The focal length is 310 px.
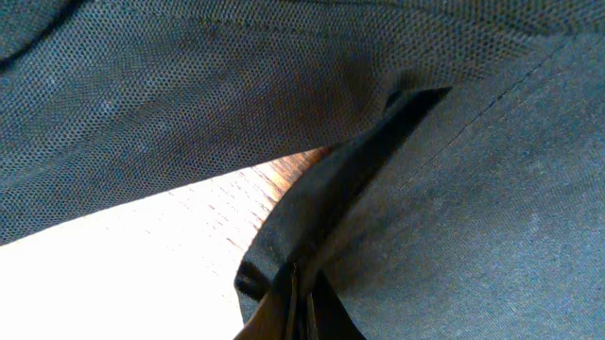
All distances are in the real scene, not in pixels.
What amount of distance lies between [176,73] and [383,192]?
0.194 ft

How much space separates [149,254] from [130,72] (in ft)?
0.19

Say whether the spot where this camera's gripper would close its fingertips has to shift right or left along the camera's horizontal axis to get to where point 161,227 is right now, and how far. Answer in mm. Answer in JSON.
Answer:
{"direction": "left", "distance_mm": 43}

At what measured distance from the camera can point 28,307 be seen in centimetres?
10.9

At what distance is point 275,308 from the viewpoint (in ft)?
0.22

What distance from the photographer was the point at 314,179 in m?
0.08

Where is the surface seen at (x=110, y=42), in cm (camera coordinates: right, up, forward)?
(-4.2, 2.8, 6.7)

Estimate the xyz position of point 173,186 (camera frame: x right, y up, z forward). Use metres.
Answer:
(-0.035, -0.004, 0.083)

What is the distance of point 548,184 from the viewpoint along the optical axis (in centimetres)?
8.0

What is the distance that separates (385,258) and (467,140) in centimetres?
4.0

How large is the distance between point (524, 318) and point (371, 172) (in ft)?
0.23

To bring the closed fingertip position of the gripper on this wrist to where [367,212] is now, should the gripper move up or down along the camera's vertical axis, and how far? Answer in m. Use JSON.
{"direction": "up", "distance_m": 0.022}

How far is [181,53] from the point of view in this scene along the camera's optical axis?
0.07 metres

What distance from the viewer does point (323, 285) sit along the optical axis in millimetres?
77

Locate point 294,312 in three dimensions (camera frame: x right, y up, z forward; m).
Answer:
(-0.002, -0.033, 0.071)

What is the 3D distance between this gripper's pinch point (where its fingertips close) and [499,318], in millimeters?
64

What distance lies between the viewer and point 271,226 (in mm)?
89

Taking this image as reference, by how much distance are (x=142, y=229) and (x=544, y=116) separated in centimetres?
11.7

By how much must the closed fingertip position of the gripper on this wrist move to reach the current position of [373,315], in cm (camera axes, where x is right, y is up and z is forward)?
(2.3, -1.2, 0.1)

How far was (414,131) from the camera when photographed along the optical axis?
0.08m

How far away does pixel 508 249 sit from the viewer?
8.7 cm

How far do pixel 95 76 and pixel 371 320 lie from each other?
0.10 metres
